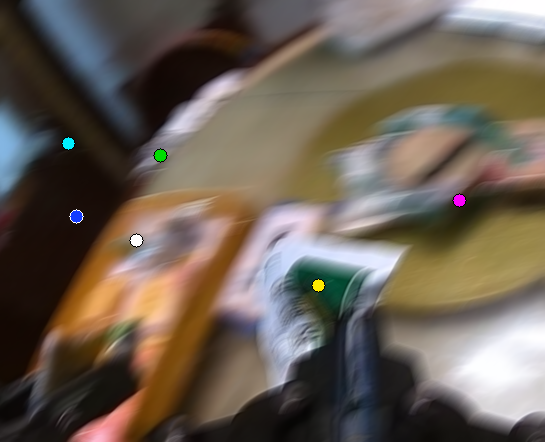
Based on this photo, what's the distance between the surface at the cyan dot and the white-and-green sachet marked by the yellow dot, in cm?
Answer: 157.9
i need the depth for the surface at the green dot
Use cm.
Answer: 76.4
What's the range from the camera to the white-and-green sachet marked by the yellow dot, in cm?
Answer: 13.6
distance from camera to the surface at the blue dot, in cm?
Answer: 134.1
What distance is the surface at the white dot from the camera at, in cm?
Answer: 43.4
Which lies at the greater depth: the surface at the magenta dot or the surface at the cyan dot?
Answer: surface at the cyan dot
